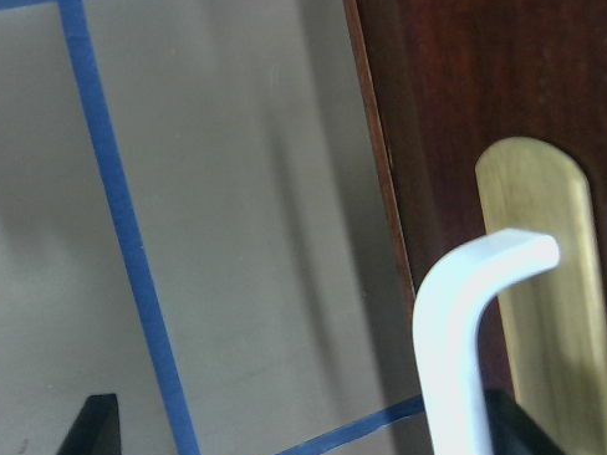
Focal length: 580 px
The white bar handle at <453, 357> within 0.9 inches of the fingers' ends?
No.
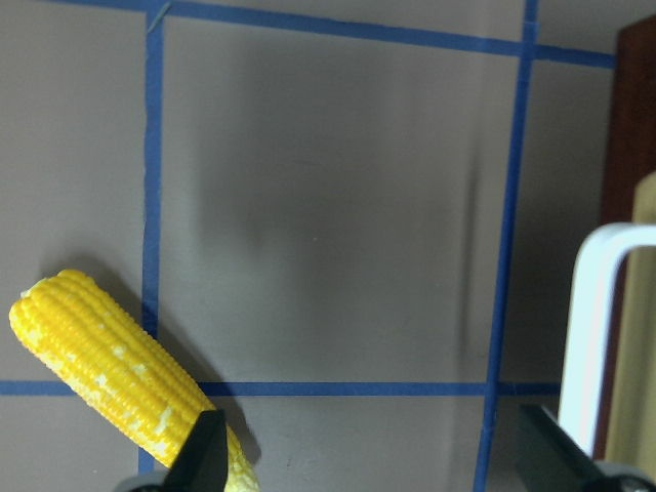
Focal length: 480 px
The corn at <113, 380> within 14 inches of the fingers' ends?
Yes.
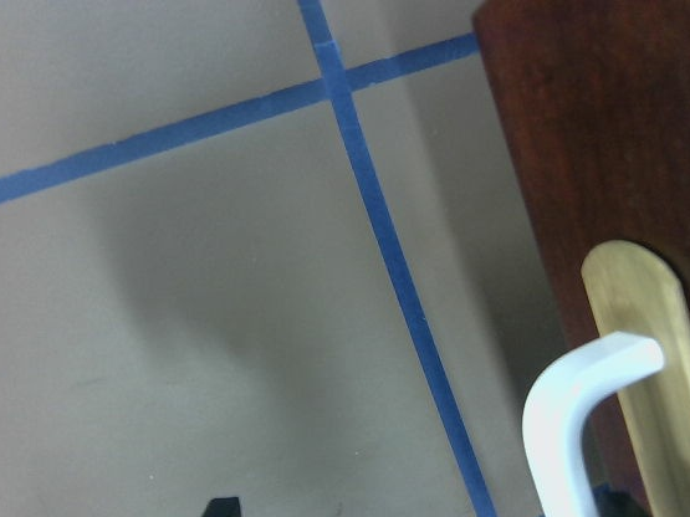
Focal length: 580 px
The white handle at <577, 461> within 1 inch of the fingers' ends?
No.
